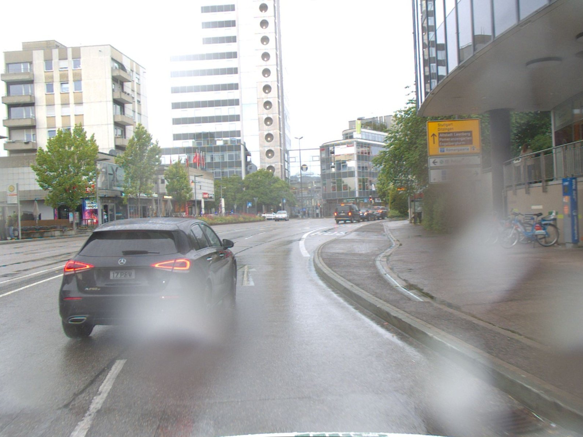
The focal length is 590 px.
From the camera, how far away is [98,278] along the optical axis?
6426 mm

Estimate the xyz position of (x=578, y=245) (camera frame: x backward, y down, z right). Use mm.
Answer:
(-15957, 700, 7903)

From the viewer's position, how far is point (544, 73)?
1750 centimetres

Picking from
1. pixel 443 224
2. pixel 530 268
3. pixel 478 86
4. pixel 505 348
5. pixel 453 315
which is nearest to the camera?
pixel 505 348

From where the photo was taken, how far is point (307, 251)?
21.7m

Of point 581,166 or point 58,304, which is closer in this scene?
point 58,304

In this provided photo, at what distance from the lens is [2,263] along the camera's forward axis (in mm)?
6254

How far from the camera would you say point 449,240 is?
22862 millimetres

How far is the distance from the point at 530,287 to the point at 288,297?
408cm

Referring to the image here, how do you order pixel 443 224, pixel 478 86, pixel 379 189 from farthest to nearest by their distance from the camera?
pixel 443 224
pixel 379 189
pixel 478 86

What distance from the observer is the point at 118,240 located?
6489mm

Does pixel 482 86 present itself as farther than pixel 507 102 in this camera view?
No

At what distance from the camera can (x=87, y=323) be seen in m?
6.38

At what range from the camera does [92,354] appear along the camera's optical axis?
6.41 meters

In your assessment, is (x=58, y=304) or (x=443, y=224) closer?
(x=58, y=304)

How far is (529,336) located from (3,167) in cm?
6854

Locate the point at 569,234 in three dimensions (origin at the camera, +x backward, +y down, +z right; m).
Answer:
(-16.18, 0.42, 7.76)

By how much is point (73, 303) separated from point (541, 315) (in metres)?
5.54

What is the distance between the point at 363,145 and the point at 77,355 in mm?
22995

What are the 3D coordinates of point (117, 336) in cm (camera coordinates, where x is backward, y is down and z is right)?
(-639, 121, -187)

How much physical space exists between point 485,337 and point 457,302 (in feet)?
8.41

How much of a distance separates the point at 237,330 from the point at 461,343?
299 centimetres

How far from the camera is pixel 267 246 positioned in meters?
25.5
